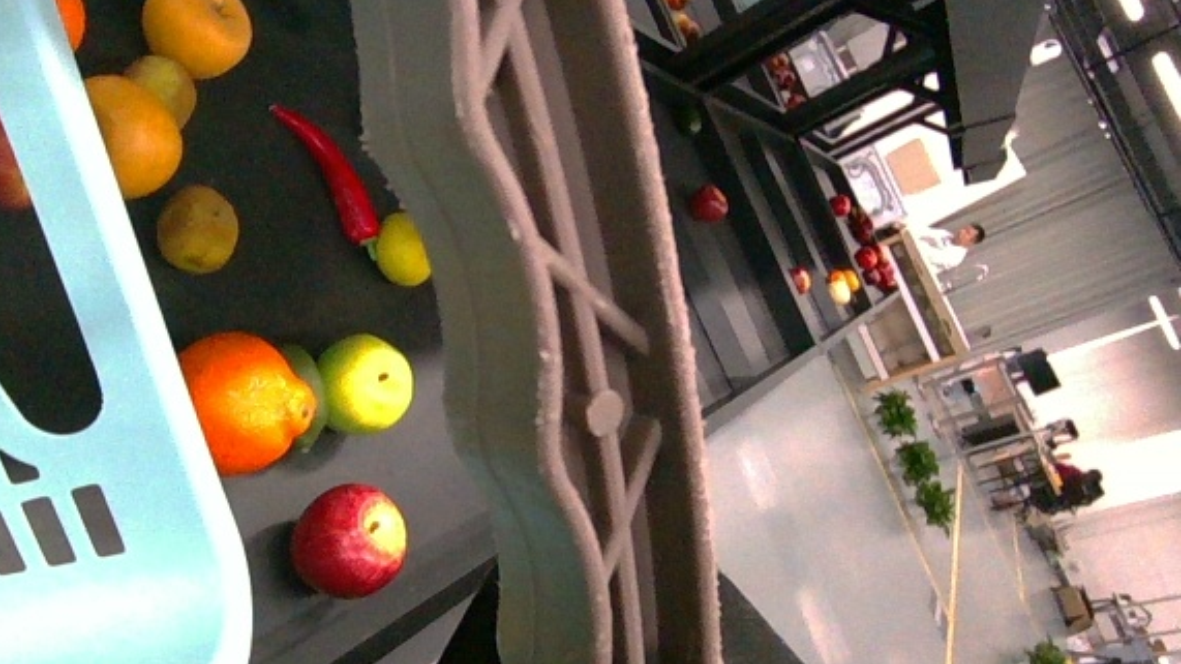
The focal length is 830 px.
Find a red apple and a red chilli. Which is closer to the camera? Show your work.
Red apple: at (350, 538), depth ~ 55.4 cm
Red chilli: at (360, 224), depth ~ 73.5 cm
Compare the depths: 55.4 < 73.5
Closer: red apple
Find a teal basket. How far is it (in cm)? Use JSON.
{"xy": [29, 559], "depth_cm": 22.9}
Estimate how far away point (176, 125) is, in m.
0.558
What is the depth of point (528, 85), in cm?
6.3
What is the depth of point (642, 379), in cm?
6.8
